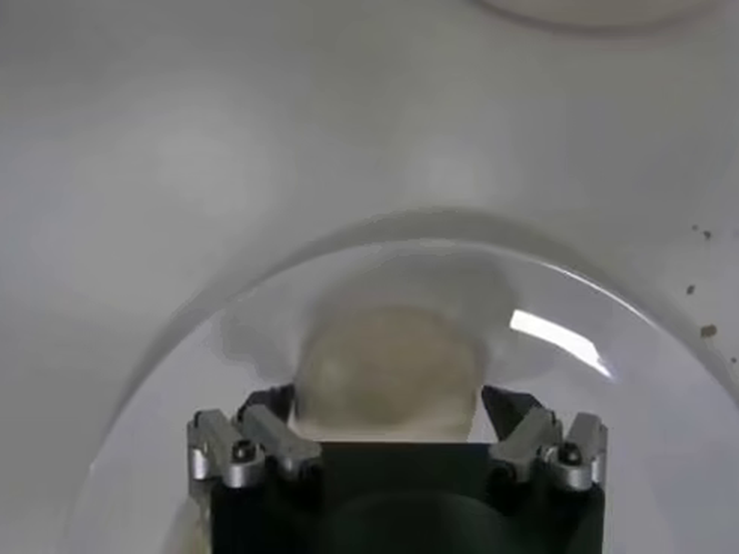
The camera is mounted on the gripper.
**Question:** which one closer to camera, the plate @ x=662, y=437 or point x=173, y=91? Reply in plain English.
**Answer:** Of the plate @ x=662, y=437 and point x=173, y=91, the one in front from the camera's view is the plate @ x=662, y=437.

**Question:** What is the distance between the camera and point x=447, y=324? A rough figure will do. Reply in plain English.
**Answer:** The estimated depth of point x=447, y=324 from the camera is 0.23m.

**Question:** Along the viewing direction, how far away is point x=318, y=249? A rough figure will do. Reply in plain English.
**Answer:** The depth at point x=318, y=249 is 0.25m.

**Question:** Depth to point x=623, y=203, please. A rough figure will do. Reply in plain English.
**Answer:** The camera is separated from point x=623, y=203 by 0.26m.

